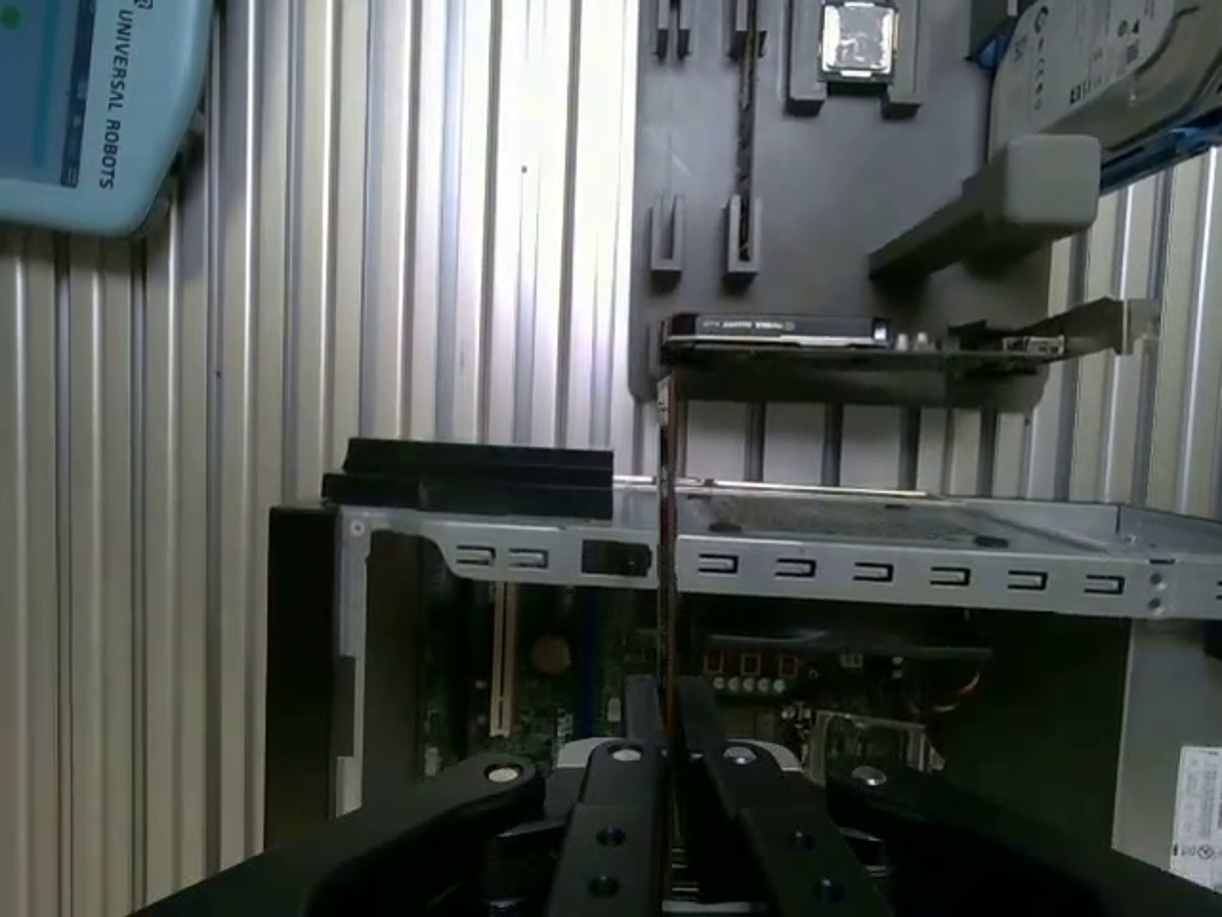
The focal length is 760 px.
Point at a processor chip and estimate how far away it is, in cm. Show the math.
Pixel: (860, 27)
Edge pixels: (821, 40), (894, 40)
Apparent size = 894 − 821 = 73 px
Physical size ≈ 3.4 cm
Distance from the camera = focal length × physical size / apparent size = 760 × 3.4 / 73 = 35.4 cm
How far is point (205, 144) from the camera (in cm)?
37.5
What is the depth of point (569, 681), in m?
0.376
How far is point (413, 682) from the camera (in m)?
0.370
